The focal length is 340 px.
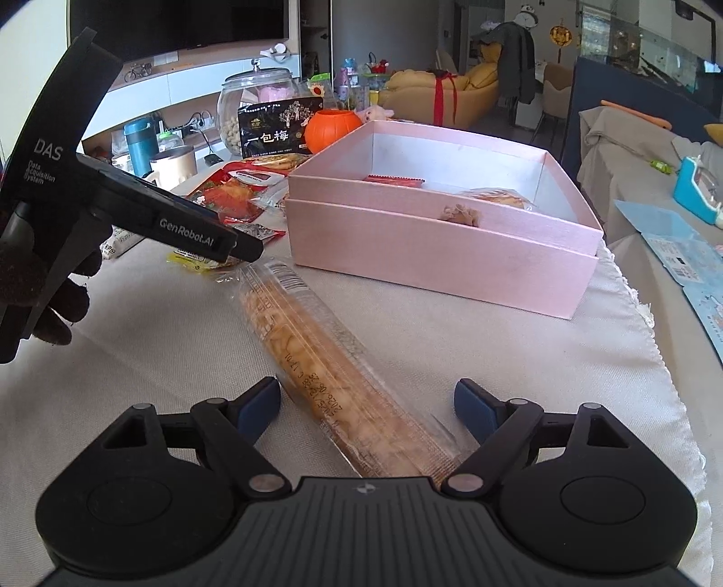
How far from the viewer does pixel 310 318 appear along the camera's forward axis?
14.3 cm

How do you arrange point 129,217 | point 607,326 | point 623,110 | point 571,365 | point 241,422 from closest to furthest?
1. point 241,422
2. point 129,217
3. point 571,365
4. point 607,326
5. point 623,110

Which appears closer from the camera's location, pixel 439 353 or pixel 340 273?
pixel 439 353

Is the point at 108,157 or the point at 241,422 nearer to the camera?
the point at 241,422

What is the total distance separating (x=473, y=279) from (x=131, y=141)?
2.164ft

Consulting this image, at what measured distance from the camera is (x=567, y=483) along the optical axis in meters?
0.05

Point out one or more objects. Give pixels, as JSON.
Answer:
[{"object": "long clear cracker packet", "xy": [316, 356]}, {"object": "red sachet", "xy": [393, 180]}]

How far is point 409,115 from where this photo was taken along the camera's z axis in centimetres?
172.9

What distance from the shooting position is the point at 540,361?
0.17m

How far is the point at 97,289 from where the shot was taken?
22.2 cm

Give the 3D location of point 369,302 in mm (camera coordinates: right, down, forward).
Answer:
(2, -1, 208)

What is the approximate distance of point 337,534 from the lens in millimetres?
43

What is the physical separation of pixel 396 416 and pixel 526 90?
2099mm

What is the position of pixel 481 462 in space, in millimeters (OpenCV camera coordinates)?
(24, 33, 62)

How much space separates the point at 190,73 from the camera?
1422mm

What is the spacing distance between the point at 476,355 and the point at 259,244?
0.15m

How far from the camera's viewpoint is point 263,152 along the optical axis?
811 mm

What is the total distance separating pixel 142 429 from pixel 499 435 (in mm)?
90
